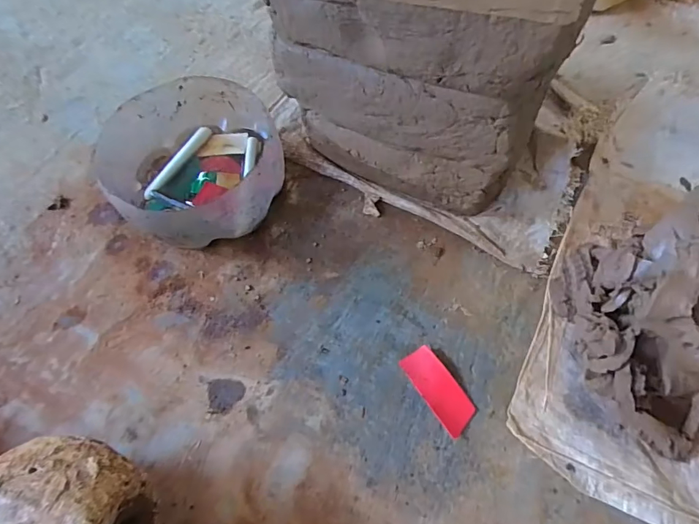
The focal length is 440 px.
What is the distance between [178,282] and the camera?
62.8cm

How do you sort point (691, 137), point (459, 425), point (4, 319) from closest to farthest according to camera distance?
point (459, 425) < point (4, 319) < point (691, 137)

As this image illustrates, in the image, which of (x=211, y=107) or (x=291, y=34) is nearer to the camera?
(x=291, y=34)

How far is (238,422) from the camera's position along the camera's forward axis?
541mm

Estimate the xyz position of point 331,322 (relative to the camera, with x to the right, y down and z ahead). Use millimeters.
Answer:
(-23, 82, 593)

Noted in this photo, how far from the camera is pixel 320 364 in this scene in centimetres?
56.6

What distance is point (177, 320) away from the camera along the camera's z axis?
0.602 metres

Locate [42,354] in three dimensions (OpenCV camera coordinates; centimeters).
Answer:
(-40.9, 12.3, 59.6)

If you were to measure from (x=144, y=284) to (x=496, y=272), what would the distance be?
0.503 meters

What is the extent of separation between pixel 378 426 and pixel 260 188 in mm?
335

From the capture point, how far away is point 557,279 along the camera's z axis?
1.948 feet

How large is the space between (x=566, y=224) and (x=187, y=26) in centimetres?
79.1

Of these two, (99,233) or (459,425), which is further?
(99,233)

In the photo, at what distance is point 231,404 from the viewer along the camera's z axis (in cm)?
55.0

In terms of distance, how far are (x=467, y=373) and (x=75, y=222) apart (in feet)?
2.004

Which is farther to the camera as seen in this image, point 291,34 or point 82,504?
point 291,34

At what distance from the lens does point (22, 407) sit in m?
0.567

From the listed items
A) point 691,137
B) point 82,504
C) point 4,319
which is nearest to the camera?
point 82,504

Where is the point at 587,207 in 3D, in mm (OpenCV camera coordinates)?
(351, -80, 630)

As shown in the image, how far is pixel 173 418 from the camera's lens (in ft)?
1.794

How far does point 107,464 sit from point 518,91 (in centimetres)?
53.9

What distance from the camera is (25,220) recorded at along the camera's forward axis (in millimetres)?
678

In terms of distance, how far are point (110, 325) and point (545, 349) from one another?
1.905 ft
